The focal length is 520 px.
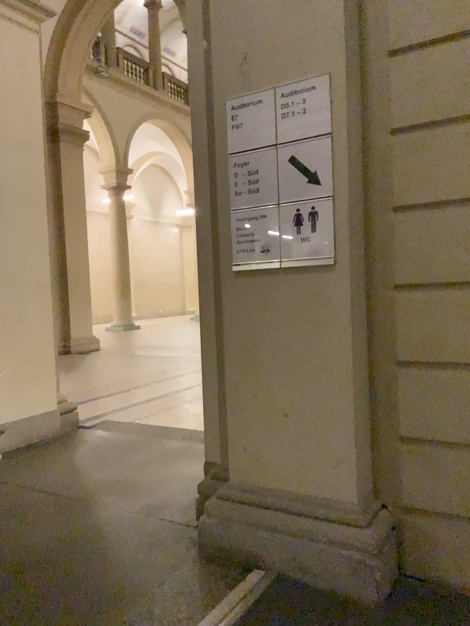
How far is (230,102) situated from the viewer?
2.06 m

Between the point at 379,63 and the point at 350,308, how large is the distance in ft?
3.00

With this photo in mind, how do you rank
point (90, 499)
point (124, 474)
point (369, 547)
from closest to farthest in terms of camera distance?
1. point (369, 547)
2. point (90, 499)
3. point (124, 474)

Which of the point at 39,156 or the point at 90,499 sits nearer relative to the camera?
the point at 90,499

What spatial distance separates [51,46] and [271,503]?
3.81 meters

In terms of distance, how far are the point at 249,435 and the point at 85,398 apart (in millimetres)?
3076

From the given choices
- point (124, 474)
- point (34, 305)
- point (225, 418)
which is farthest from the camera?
point (34, 305)

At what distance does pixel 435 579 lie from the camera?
1.89m

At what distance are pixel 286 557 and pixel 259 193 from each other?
1368mm

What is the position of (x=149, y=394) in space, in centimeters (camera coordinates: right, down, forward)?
(-81, 84, 500)

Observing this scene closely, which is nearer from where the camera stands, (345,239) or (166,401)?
(345,239)

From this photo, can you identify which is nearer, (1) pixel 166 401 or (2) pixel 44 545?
(2) pixel 44 545

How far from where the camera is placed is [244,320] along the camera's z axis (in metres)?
2.08

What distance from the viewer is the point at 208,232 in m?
2.48

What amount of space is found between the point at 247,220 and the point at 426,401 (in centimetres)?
95

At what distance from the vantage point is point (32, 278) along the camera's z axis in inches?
149

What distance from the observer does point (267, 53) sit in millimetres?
1973

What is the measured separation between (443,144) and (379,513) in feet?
4.42

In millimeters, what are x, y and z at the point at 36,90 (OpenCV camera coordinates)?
(-1466, -1604, 3865)

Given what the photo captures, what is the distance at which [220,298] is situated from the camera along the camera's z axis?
2328 mm

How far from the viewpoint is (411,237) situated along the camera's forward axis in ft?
6.19

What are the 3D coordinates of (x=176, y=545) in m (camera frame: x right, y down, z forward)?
(-0.24, 1.00, 2.18)

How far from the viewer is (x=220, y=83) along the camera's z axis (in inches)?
85.7
